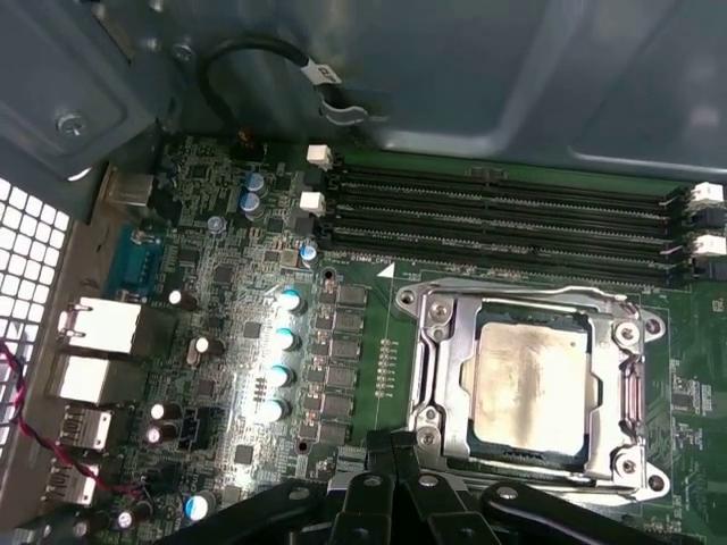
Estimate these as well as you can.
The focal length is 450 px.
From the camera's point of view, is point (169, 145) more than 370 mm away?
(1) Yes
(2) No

2

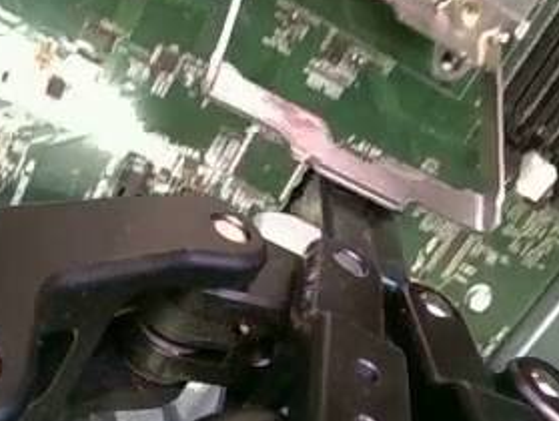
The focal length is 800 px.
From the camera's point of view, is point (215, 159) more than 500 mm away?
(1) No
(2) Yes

1

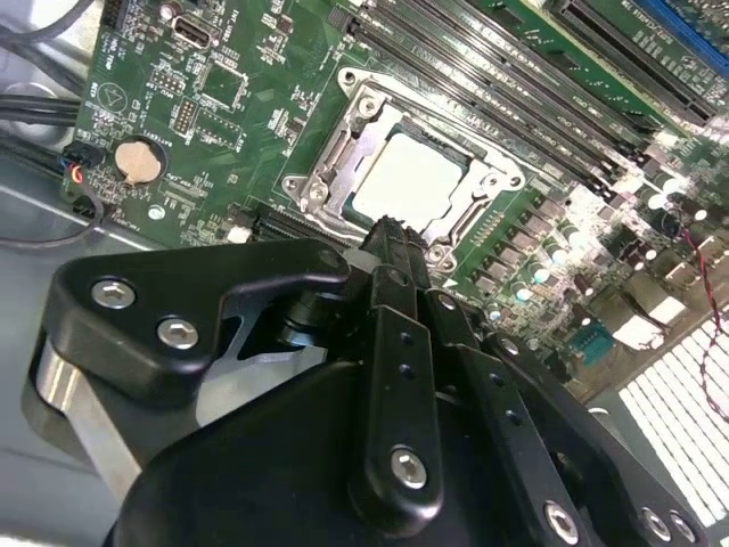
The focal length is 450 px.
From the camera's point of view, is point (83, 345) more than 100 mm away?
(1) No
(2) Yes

1

